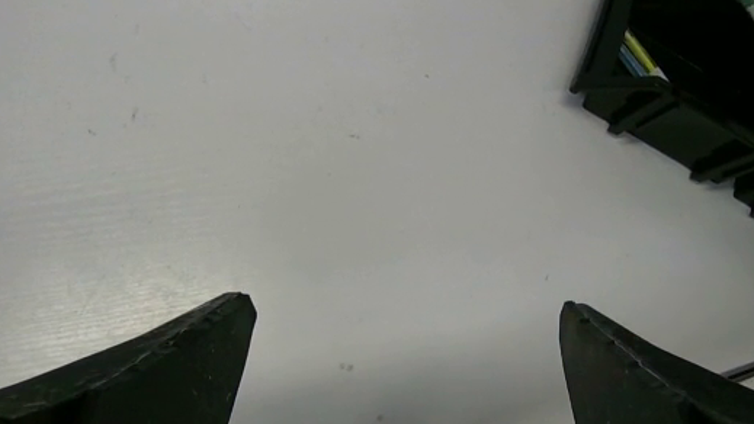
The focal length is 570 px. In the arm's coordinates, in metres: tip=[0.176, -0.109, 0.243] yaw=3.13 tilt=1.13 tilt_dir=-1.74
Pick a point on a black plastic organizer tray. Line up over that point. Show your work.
Black plastic organizer tray: at (724, 118)
Spot straight below the gripper: (299, 349)
Gap right in the picture ~ 0.288 m
Gap up in the picture ~ 0.170 m
Picture right, in the arm's axes = (cos(yaw), sin(yaw)) = (cos(3.13), sin(3.13)) = (-1.000, 0.012)
Picture up, in the arm's axes = (-sin(yaw), cos(yaw)) = (-0.012, -1.000)
Move = gap right * picture right + gap up * picture up = 0.288 * (-1.000, 0.012) + 0.170 * (-0.012, -1.000) = (-0.290, -0.167) m
Goal = tip + move = (0.176, -0.109) + (-0.290, -0.167) = (-0.114, -0.276) m
Length of the move = sqrt((-0.290)**2 + (-0.167)**2) = 0.335 m
Lined up to begin with (within 0.02 m)? 0.335 >= 0.02, so no
